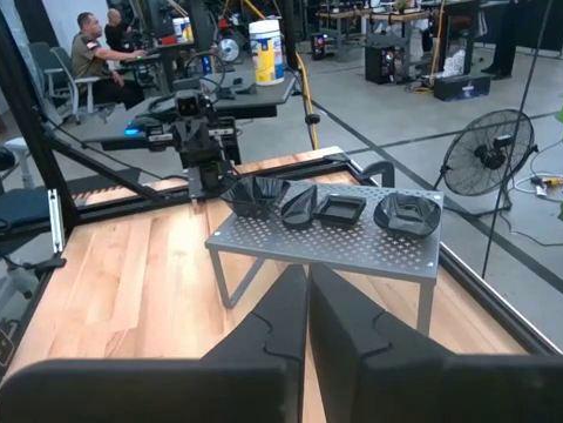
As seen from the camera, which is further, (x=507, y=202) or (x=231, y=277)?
(x=507, y=202)

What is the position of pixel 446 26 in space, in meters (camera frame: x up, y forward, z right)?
(2.051, 4.261, 1.829)

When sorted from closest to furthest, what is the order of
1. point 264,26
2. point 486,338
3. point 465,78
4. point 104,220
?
point 486,338 → point 104,220 → point 264,26 → point 465,78

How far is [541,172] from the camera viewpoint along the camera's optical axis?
2590 millimetres

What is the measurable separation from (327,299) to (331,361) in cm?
1.2

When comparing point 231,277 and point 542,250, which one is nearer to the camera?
point 231,277

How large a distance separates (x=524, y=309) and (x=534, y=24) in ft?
12.97

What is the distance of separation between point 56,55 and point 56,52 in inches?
2.13

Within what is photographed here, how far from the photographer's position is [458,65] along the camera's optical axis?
432.4cm

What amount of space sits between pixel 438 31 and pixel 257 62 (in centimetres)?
376.1

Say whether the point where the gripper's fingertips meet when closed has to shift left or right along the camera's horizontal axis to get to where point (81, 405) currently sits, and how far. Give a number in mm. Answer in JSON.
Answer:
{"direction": "left", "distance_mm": 26}

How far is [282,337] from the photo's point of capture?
0.207ft

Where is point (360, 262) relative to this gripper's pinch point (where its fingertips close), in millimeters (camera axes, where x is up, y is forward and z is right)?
(-46, 378, 93)

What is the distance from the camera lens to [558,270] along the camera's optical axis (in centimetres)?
180.0

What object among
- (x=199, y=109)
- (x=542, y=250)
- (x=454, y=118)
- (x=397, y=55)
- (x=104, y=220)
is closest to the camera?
(x=199, y=109)

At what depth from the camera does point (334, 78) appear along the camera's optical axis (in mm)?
5499

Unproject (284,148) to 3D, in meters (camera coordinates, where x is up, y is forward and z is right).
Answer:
(0.528, 3.228, 0.022)

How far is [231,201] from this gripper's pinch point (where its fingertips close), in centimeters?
49.1

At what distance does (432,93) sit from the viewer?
14.476 feet

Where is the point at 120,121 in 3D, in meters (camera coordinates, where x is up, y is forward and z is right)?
(0.351, 1.475, -0.633)

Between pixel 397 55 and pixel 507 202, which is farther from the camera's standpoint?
pixel 397 55

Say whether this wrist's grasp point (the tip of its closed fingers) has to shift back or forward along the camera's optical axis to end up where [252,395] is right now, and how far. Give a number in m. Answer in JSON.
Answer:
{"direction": "back", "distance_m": 0.075}

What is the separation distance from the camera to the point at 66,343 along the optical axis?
594 mm

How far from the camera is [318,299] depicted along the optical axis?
0.09 meters

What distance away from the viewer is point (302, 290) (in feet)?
0.28

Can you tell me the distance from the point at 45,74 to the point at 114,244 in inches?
201.13

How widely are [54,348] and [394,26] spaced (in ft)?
18.34
